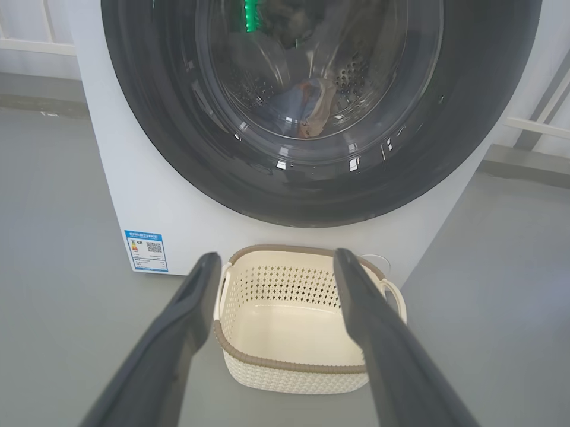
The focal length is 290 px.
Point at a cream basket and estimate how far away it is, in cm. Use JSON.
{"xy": [292, 353], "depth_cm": 51.2}
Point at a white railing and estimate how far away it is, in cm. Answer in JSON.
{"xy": [49, 46], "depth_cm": 94.3}
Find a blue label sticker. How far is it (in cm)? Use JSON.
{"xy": [144, 242], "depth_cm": 53.2}
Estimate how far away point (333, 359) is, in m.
0.510
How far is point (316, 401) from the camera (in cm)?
44.3
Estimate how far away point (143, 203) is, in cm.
47.6
